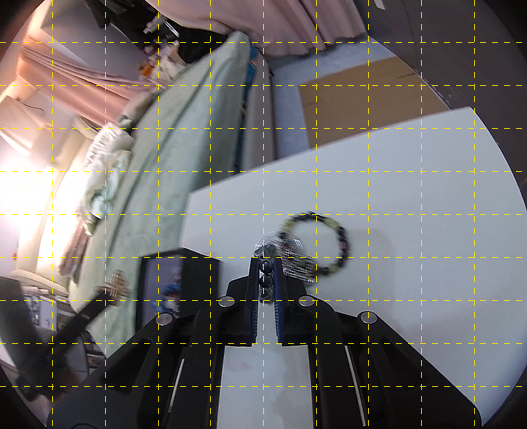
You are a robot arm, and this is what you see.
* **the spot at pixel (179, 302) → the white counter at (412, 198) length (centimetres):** 23.8
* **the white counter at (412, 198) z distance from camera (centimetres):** 14.7
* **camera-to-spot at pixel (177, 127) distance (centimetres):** 56.4
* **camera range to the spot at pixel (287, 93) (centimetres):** 110.1
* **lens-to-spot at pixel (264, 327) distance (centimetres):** 17.7
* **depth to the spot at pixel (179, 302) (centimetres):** 16.9
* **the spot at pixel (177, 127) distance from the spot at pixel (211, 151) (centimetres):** 23.3
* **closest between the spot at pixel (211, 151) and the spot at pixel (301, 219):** spot at pixel (301, 219)
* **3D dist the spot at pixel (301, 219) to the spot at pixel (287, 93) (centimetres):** 116.2
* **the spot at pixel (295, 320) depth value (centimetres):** 7.2
